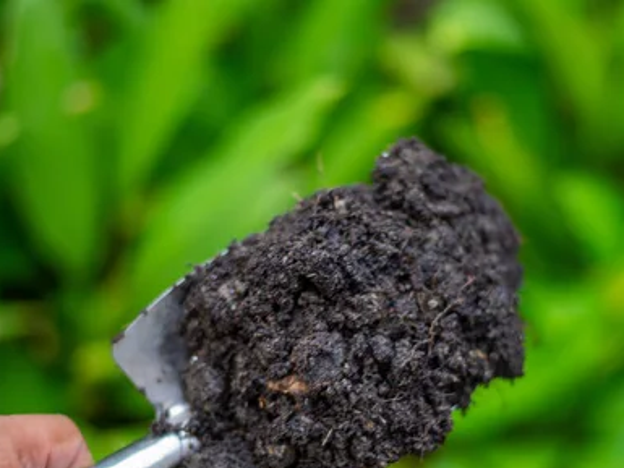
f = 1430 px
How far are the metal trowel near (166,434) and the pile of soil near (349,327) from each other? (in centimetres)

about 7.8 centimetres

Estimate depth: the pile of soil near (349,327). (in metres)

about 0.496 metres

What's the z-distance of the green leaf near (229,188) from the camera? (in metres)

about 0.732 metres

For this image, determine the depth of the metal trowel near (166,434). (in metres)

about 0.514 metres

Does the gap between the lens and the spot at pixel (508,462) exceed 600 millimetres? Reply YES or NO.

YES

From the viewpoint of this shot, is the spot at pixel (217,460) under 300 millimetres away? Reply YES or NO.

NO

